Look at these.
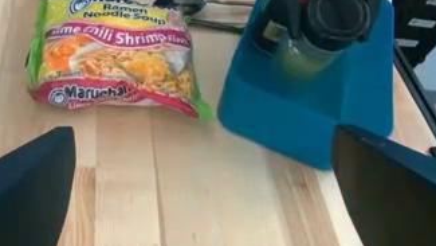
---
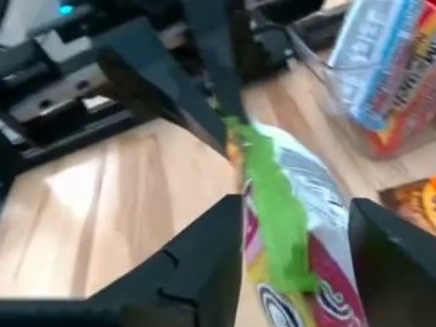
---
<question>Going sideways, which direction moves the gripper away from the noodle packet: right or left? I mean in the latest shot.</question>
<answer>left</answer>
